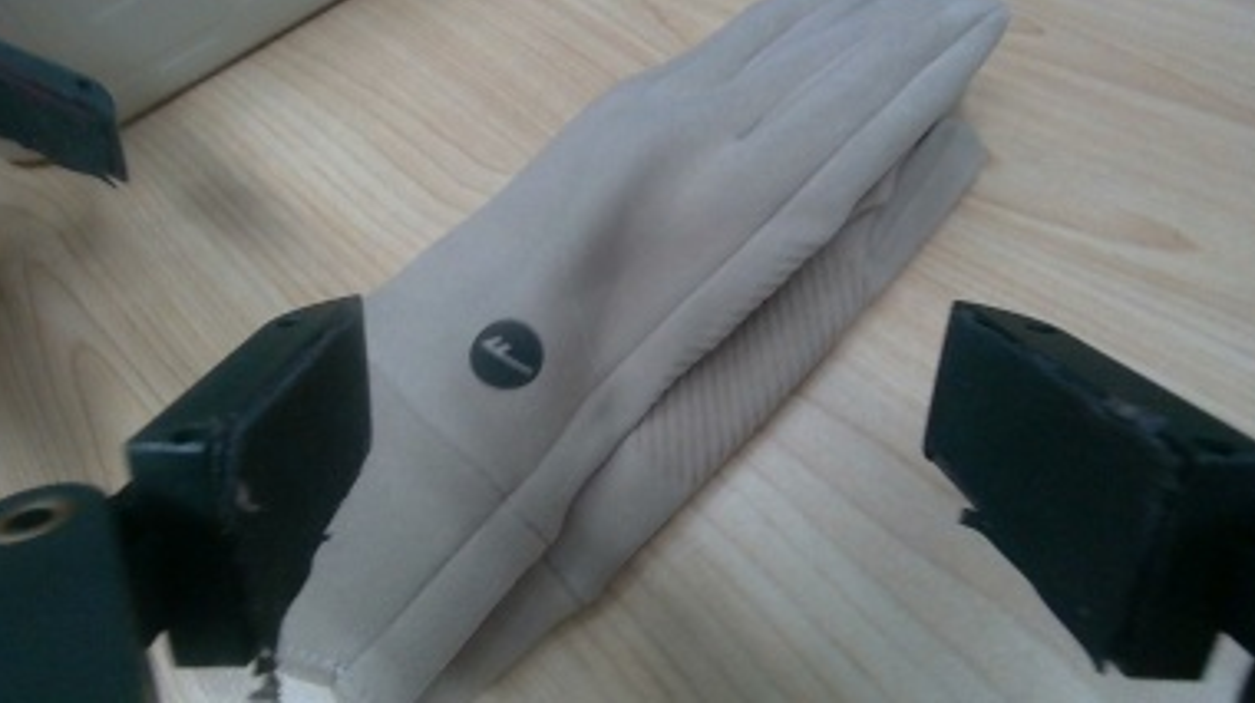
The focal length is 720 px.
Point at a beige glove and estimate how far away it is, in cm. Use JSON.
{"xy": [549, 315], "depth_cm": 15.0}
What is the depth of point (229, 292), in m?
0.215
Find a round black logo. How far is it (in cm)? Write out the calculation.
Pixel: (506, 348)
Edge pixels: (483, 380), (532, 331)
Size in pixels = √((532 - 483)² + (380 - 331)²) = 69 px
Actual size ≈ 1.4 cm
Depth = focal length · actual size / size in pixels = 720 · 1.4 / 69 = 14.6 cm
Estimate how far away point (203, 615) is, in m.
0.068
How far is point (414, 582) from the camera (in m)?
0.129
